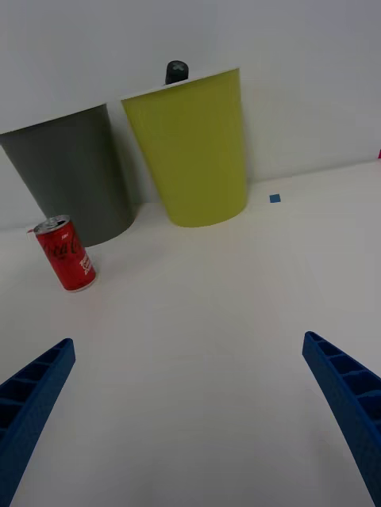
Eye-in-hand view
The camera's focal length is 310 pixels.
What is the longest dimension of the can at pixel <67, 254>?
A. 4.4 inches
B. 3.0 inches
A
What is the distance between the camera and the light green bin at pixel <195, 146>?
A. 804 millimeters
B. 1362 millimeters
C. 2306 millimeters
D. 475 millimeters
D
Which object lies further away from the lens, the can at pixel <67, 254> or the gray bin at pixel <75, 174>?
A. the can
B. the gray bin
B
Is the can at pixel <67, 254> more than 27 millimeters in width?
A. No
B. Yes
B
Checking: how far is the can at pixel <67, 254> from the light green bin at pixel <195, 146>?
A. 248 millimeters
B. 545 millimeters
A
